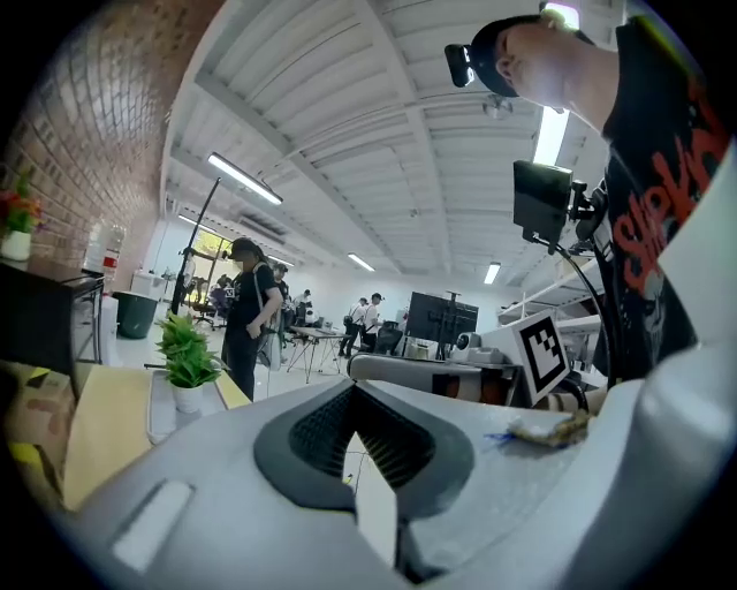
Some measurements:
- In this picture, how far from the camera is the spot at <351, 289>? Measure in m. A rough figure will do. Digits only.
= 4.9
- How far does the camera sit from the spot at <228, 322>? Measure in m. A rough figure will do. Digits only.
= 1.1
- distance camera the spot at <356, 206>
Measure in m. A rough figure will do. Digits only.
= 2.8
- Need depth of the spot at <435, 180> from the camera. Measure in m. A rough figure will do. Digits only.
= 1.7
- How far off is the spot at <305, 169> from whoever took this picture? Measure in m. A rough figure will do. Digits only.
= 1.9
